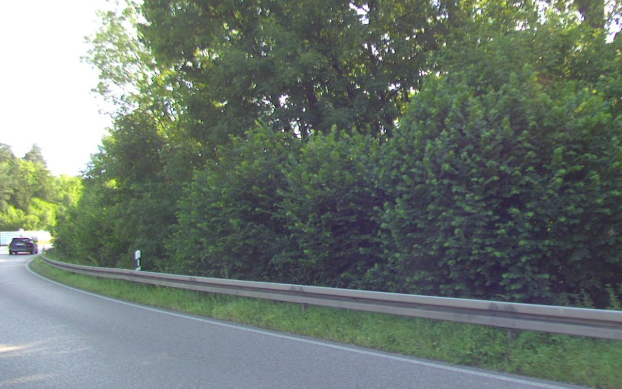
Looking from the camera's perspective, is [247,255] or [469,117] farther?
[247,255]

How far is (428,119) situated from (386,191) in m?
1.75

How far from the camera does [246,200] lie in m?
13.7

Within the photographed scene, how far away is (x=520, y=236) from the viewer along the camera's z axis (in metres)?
8.16

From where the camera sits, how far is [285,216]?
41.1 ft

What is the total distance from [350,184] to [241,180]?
412cm

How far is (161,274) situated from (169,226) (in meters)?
3.06

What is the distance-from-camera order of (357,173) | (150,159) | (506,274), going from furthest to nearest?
1. (150,159)
2. (357,173)
3. (506,274)

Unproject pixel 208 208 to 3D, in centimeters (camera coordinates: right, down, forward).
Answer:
(-260, 35, 1357)

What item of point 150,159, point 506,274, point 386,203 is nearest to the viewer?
point 506,274

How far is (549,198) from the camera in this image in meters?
8.12

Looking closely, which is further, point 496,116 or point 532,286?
point 496,116

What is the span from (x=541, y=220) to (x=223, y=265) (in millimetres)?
7889

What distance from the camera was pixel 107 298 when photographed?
14990mm

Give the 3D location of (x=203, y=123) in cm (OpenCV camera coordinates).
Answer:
(-466, -303, 2370)

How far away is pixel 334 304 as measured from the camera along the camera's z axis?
825 centimetres

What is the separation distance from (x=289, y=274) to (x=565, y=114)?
735cm

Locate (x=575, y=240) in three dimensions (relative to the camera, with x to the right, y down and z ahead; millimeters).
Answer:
(4236, 706, 7792)

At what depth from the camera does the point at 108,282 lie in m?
18.0

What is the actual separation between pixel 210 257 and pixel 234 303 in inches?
68.8

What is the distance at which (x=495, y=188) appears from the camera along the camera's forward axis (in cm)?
832

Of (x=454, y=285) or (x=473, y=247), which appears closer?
(x=473, y=247)

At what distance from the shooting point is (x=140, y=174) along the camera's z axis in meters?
21.0
